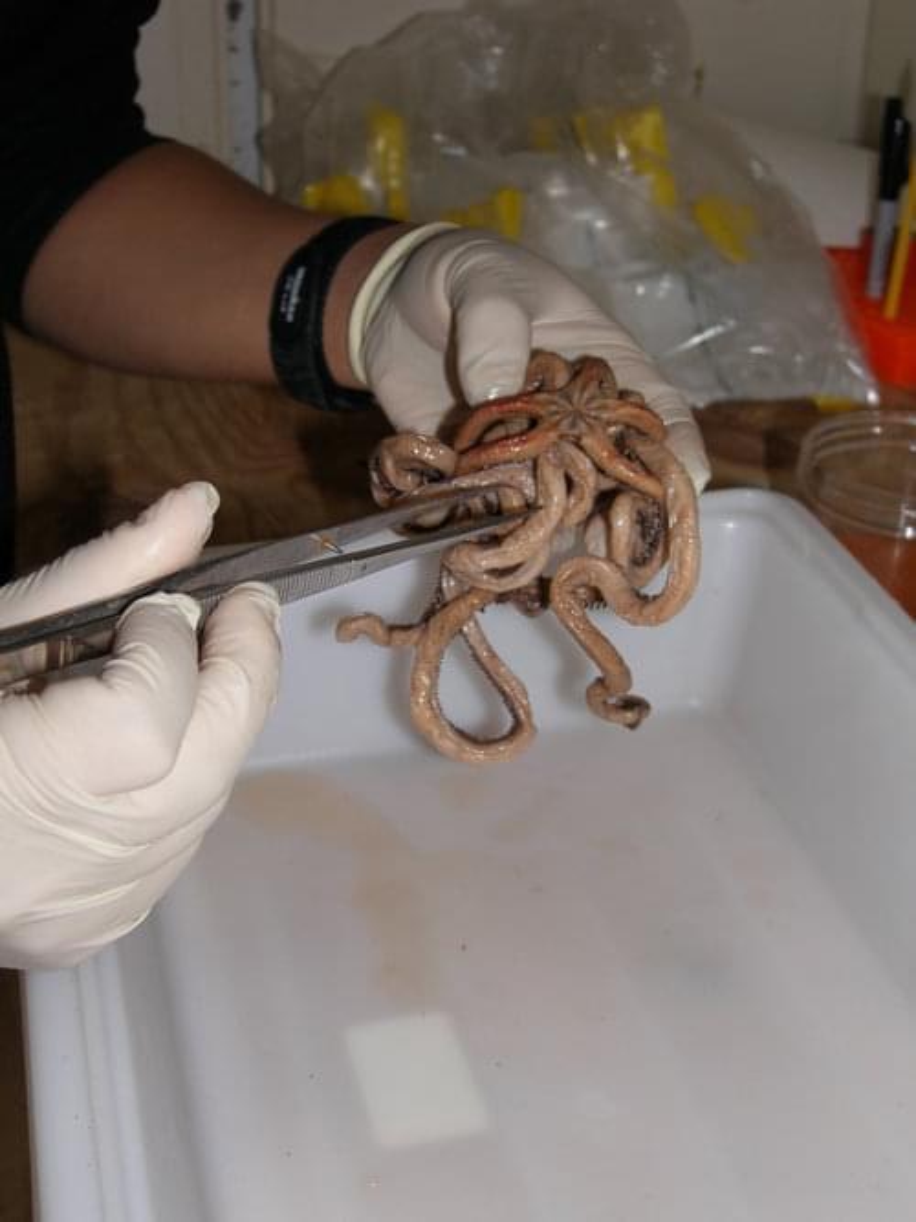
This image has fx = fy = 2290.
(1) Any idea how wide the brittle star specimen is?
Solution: 12.9 centimetres
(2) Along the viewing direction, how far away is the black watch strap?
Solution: 84.5 centimetres
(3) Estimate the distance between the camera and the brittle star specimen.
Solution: 70.0 centimetres
